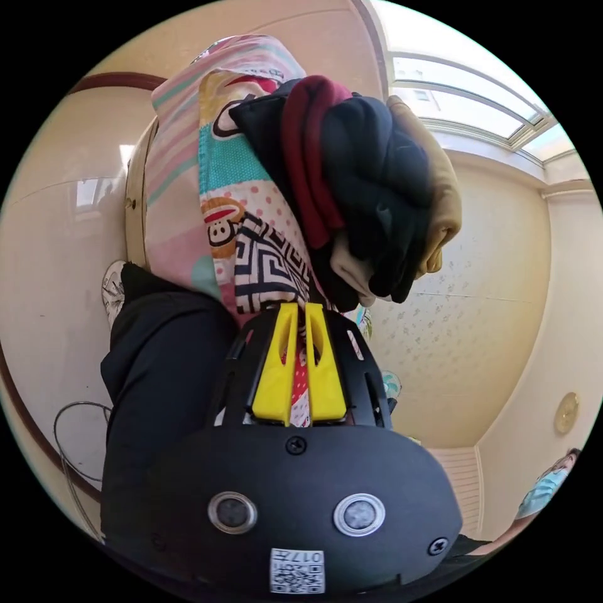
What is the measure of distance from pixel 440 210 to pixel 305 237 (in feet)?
0.66

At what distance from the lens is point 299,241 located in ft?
0.81

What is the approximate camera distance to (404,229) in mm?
203

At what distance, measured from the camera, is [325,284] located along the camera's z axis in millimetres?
360

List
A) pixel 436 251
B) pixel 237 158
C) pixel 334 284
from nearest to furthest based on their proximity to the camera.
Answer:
pixel 237 158, pixel 436 251, pixel 334 284

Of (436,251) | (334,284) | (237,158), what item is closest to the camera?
(237,158)

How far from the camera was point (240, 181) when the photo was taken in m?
0.16

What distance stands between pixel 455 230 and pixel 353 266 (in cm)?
17.5

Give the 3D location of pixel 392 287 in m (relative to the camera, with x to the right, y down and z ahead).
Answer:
(0.148, -0.034, 0.277)

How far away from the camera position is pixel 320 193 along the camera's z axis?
0.20 m

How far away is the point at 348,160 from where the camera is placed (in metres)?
0.17

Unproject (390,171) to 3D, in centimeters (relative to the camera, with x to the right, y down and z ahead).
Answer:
(10.8, -17.3, 17.0)

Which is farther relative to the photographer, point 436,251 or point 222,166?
point 436,251

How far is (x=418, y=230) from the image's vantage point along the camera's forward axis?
202mm

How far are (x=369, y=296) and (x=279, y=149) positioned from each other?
0.32m

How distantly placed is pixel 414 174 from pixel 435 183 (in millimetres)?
30

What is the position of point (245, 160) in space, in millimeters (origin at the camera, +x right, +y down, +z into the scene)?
(-68, -168, 153)

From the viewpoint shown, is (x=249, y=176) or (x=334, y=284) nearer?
(x=249, y=176)

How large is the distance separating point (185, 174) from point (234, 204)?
0.332 feet

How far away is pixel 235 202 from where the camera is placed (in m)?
0.17

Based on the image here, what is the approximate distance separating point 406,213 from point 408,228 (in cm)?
2.1

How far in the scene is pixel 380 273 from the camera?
287 mm
